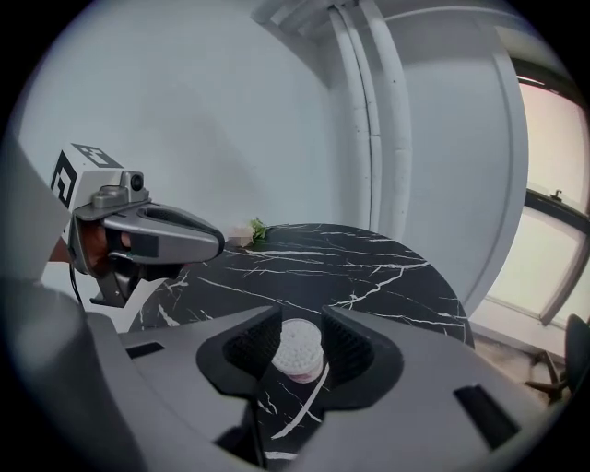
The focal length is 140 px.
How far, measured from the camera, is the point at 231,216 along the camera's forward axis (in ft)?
2.020

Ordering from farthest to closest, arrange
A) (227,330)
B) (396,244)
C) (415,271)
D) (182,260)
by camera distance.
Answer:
(396,244)
(415,271)
(182,260)
(227,330)

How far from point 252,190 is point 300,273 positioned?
49.3 cm

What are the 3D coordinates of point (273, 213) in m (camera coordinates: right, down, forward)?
(-0.131, -0.126, 0.752)

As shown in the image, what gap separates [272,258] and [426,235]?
92.3 centimetres

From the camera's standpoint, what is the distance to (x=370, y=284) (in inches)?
10.90

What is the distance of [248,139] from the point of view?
56.2 cm

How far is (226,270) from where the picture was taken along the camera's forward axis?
1.294 ft

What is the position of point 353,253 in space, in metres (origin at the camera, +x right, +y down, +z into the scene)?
(0.161, 0.050, 0.384)

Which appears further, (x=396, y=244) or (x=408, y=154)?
(x=408, y=154)

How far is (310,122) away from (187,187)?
2.573ft

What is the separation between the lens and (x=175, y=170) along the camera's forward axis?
417 mm

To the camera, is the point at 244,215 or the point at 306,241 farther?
the point at 244,215

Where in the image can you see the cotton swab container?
(301, 351)

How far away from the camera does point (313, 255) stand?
1.329 feet

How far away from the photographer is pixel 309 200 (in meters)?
0.890

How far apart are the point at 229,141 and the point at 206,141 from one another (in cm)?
10.0

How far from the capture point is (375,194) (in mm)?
662
